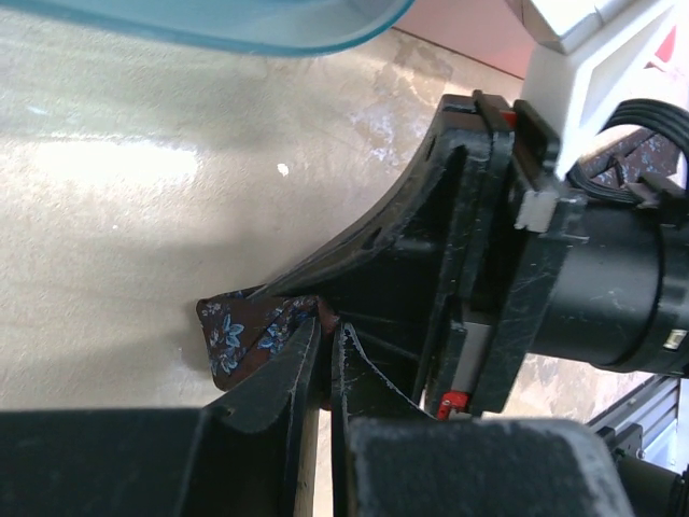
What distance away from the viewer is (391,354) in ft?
0.481

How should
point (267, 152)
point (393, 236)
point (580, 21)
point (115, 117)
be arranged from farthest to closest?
1. point (267, 152)
2. point (115, 117)
3. point (393, 236)
4. point (580, 21)

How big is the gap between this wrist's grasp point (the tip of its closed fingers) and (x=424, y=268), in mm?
41

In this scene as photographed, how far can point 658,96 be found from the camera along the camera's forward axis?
0.519m

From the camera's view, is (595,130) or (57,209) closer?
(595,130)

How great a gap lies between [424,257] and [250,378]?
0.205ft

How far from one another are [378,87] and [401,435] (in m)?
0.216

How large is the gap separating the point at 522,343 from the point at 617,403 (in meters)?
0.504

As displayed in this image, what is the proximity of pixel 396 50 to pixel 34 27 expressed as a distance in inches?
6.53

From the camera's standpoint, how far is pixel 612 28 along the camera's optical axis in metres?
0.093

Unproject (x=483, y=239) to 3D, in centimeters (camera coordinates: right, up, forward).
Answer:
(3.6, 0.6, 11.4)

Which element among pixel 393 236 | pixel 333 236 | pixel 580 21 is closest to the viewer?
pixel 580 21

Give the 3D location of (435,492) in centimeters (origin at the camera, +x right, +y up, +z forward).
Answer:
(0.7, -2.0, 3.7)

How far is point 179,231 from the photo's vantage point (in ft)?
0.542

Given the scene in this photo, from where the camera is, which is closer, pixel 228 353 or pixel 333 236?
pixel 228 353

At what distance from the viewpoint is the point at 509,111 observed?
5.04 inches

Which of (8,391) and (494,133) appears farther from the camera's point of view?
(8,391)

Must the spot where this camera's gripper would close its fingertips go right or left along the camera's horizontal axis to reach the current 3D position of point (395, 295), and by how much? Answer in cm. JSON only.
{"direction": "right", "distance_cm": 2.3}

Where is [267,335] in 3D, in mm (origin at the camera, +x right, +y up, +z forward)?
(-30, -26, 150)

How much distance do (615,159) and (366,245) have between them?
0.413 metres

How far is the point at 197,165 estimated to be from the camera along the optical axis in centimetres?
16.8

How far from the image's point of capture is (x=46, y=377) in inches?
5.56

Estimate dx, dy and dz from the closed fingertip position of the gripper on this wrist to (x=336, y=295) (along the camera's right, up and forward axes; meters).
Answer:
(0.003, 0.012, 0.001)

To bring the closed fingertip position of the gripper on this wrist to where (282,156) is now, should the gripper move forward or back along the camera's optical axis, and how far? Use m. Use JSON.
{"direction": "forward", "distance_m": 0.044}

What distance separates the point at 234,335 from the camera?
6.11 inches

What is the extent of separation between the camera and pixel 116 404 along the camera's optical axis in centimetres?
15.6

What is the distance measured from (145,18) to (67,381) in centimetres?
12.5
